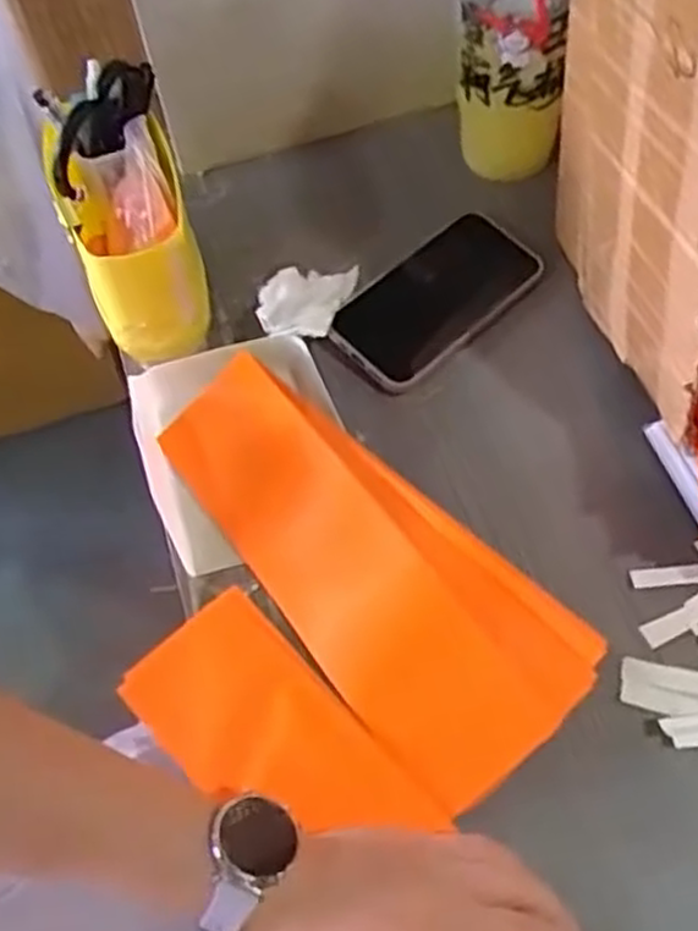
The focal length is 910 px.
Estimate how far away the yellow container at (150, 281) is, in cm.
57.7
